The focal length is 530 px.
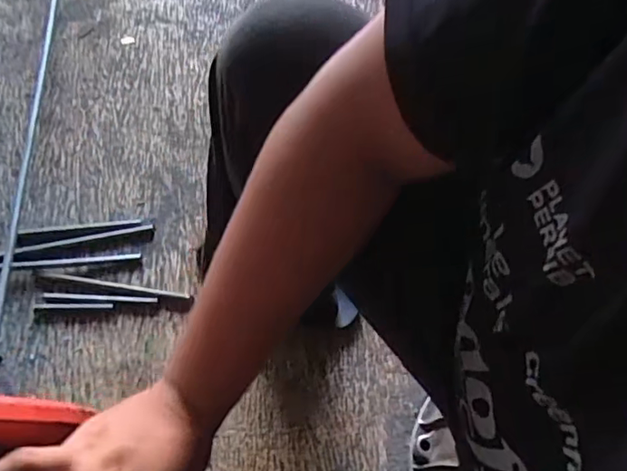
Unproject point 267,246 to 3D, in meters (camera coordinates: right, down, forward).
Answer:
(-0.028, 0.007, 0.330)

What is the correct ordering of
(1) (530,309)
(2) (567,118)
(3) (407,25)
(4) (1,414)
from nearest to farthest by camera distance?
(2) (567,118) < (1) (530,309) < (3) (407,25) < (4) (1,414)

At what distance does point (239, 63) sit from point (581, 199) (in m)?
0.264

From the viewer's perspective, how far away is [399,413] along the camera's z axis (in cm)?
71.4

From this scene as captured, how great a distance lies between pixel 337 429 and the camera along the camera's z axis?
0.703 m

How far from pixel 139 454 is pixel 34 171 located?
0.700 metres

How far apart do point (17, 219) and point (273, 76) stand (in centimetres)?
62.4

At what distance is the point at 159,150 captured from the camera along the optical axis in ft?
2.995

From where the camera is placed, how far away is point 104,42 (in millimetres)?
1027

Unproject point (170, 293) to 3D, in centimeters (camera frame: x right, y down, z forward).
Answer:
(-21.1, 8.6, 78.5)

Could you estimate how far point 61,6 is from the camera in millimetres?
1057

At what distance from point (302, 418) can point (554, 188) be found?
1.895 feet

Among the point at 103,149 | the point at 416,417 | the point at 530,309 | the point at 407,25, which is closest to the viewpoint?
the point at 530,309

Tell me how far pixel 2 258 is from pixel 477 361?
2.449ft

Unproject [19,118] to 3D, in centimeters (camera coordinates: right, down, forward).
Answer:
(-52.2, -20.8, 94.2)

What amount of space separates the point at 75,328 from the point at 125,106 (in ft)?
1.343

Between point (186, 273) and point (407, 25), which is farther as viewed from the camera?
point (186, 273)

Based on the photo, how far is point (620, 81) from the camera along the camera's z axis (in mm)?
176

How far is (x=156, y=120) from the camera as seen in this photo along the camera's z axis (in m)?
0.938

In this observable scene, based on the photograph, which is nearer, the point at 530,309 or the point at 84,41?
the point at 530,309

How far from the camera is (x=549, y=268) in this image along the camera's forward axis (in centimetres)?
20.4

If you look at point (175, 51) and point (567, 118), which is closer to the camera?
point (567, 118)

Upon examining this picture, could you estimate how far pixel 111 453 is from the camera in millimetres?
328
